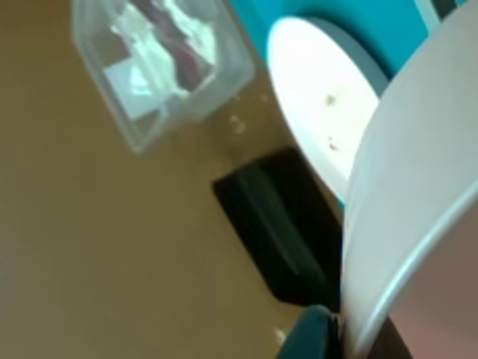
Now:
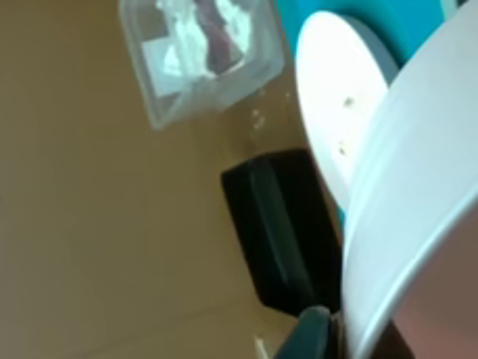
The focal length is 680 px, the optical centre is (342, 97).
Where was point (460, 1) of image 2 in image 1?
[441, 14]
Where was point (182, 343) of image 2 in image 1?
[206, 350]
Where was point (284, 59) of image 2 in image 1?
[254, 64]
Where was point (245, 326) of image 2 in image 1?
[264, 320]
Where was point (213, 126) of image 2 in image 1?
[192, 136]
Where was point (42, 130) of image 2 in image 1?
[21, 174]
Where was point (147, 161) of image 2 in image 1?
[132, 182]
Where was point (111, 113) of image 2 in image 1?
[86, 142]
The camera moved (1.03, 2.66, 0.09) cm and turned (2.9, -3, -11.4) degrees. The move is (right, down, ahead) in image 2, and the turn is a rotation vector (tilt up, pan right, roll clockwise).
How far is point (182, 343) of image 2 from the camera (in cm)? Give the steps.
Same point in image 1: (206, 350)
Lens distortion: small
Corrected for the turn = (206, 350) rotated by (-2.9, 3, 11.4) degrees = (189, 358)
Disparity in y = 358 − 343 = 15 px
Pixels from centre = 358 − 97 = 261 px
Depth = (focal length × move down − pixels from centre × move ahead) / disparity = (680 × 2.66 − 261 × 0.09) / 15 = (1808.8 − 23.49) / 15 = 1785.31 / 15 = 119.0 cm
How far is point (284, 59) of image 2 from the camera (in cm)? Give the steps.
Same point in image 1: (254, 64)
Lens distortion: small
Corrected for the turn = (254, 64) rotated by (-2.9, 3, 11.4) degrees = (295, 85)
Disparity in y = 85 − 59 = 26 px
Pixels from centre = 85 − 97 = -12 px
Depth = (focal length × move down − pixels from centre × move ahead) / disparity = (680 × 2.66 − (-12) × 0.09) / 26 = (1808.8 − (-1.08)) / 26 = 1809.88 / 26 = 69.6 cm
